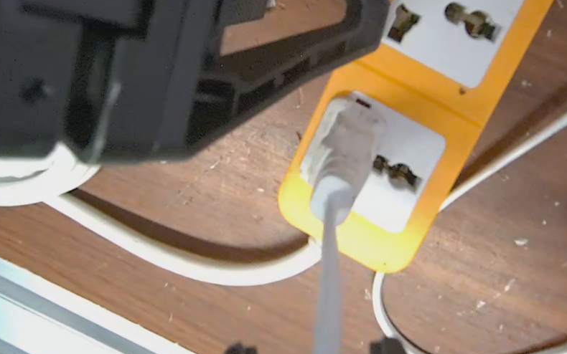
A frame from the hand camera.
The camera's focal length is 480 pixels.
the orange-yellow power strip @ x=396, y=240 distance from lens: 16 cm
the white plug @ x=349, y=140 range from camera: 14 cm
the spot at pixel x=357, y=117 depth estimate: 14 cm
